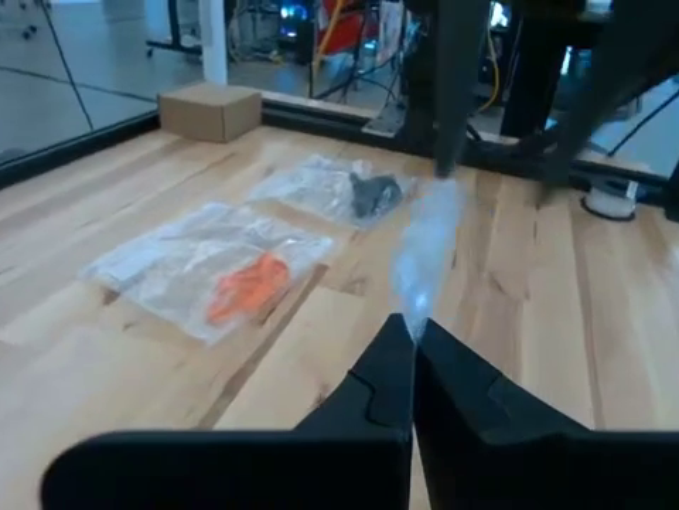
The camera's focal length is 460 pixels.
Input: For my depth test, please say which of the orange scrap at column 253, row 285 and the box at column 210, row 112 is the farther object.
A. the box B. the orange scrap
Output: A
